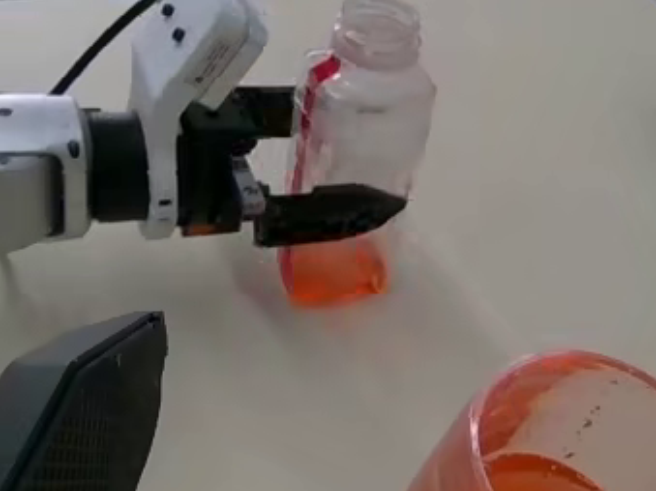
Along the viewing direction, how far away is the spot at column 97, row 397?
~3.1 in
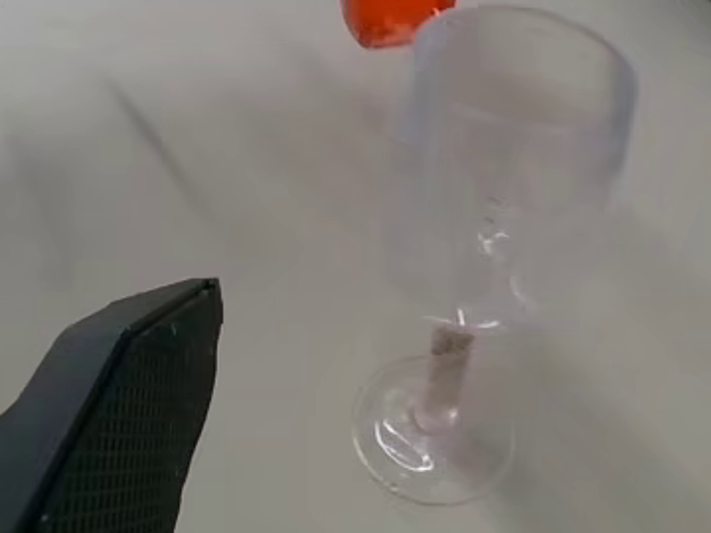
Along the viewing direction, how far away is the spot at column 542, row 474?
~11.9 in
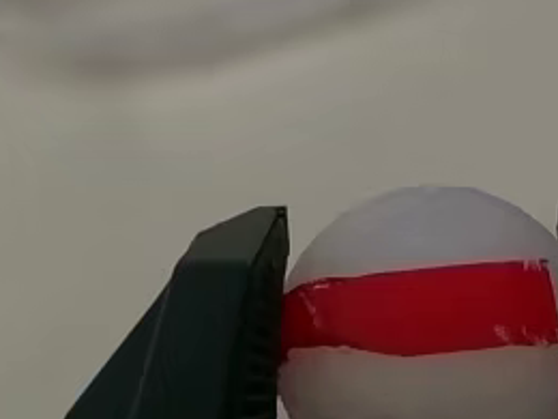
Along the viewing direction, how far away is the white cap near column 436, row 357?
~2.9 in
